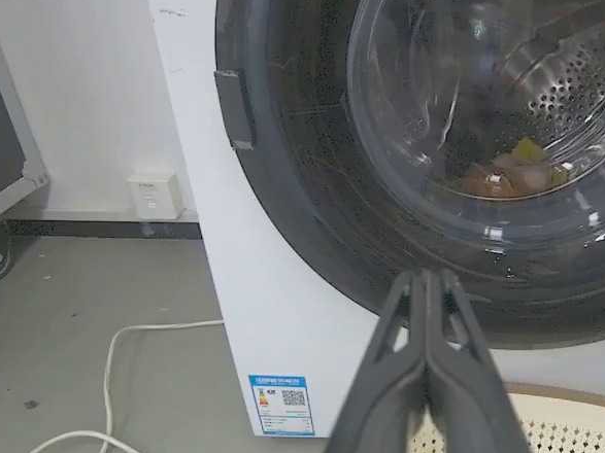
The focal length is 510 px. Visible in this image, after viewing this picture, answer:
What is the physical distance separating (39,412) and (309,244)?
608 millimetres

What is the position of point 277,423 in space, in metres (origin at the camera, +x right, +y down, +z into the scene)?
(-0.032, 0.257, 0.671)

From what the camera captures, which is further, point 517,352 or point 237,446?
point 237,446

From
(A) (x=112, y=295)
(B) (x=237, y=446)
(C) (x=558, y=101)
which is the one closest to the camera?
(C) (x=558, y=101)

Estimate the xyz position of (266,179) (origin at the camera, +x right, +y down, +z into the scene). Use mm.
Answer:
(-29, -40, 463)

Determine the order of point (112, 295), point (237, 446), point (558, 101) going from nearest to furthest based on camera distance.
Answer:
point (558, 101), point (237, 446), point (112, 295)

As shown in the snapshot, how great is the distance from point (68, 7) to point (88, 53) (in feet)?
0.273

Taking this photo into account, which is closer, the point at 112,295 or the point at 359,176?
the point at 359,176

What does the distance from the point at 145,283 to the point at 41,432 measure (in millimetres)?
367

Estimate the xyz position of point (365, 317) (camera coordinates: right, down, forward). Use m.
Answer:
(0.068, 0.101, 0.553)

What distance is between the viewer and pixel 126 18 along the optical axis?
3.459 ft

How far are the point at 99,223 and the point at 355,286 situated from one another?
0.978 m

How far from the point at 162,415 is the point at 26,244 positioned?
747 millimetres

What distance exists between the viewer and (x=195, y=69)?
1.510ft

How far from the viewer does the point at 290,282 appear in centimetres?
55.2

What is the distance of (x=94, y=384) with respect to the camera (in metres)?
0.888

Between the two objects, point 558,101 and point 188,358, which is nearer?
point 558,101

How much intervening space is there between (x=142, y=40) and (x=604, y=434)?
1027 millimetres

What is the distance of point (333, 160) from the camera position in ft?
1.498

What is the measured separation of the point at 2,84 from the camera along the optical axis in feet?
3.799

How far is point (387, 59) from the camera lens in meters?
0.441

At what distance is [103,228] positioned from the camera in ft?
4.354

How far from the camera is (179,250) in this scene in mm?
1236
